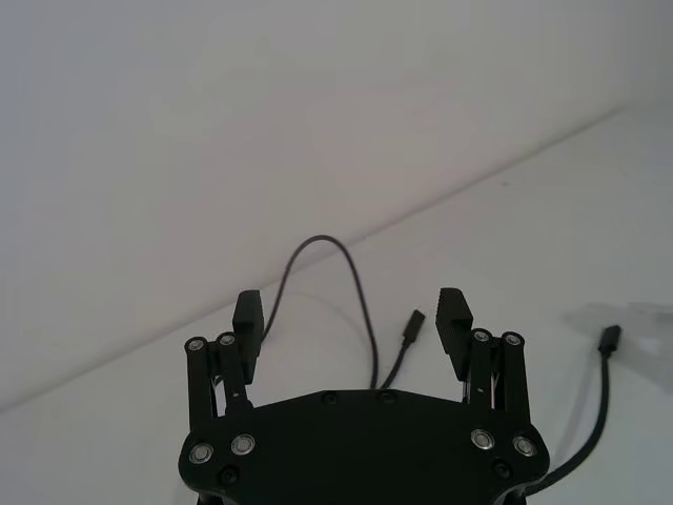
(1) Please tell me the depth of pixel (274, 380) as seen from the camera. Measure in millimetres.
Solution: About 399 millimetres.
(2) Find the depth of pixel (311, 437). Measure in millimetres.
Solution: About 110 millimetres.
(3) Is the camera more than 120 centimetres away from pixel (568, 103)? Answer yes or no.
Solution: No.
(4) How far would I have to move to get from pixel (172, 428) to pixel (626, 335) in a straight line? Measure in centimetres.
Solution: About 39.4 centimetres.
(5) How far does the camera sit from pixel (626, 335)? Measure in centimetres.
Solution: About 33.9 centimetres.
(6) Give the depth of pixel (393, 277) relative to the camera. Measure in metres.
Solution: About 0.477 metres.
